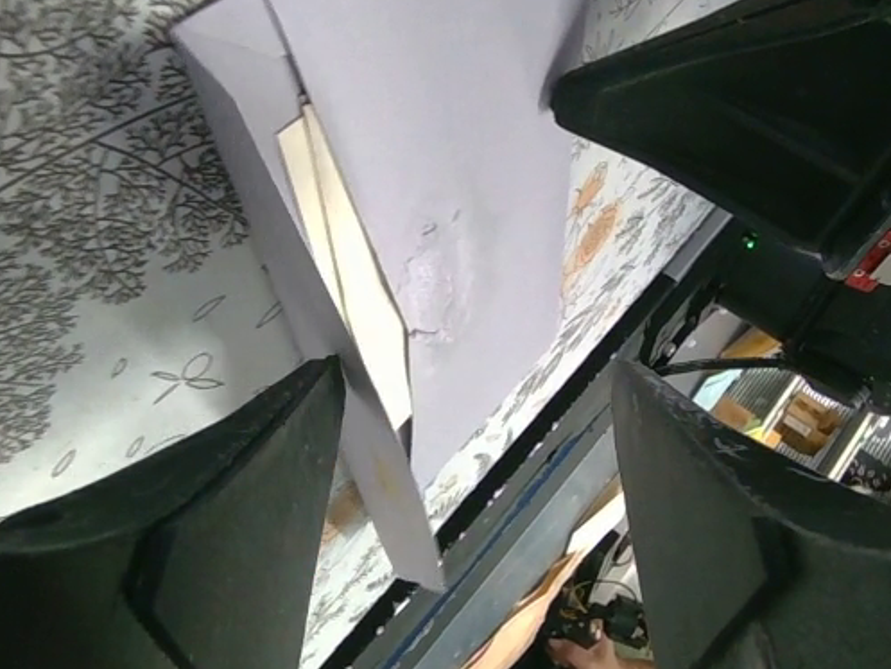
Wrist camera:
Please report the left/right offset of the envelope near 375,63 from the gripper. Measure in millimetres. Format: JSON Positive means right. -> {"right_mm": -18}
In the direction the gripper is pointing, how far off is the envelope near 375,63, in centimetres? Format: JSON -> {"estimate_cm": 4.6}
